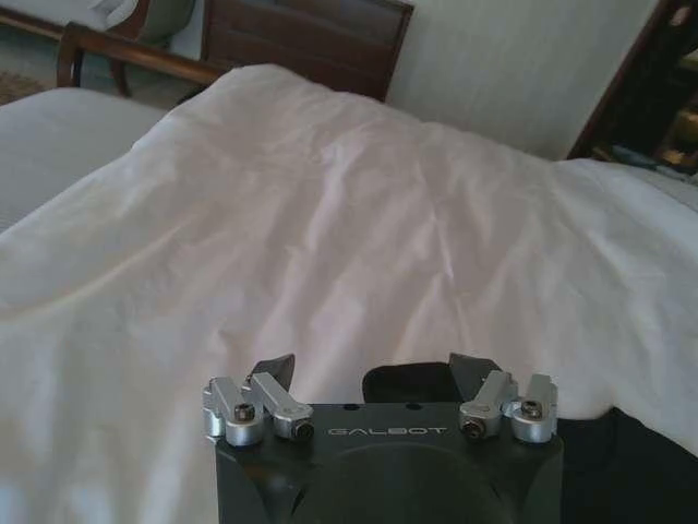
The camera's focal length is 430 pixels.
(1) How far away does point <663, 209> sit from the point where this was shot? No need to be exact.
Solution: Around 106 cm.
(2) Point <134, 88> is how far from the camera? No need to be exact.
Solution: Around 250 cm.
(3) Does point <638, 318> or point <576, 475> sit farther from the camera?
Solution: Point <638, 318>.
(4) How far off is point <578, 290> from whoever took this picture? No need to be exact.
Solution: Around 63 cm.
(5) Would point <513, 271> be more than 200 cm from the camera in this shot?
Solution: No.
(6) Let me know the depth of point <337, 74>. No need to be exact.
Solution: Around 258 cm.
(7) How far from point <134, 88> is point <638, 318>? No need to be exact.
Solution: Around 277 cm.
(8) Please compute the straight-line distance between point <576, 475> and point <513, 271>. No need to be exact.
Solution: Around 33 cm.
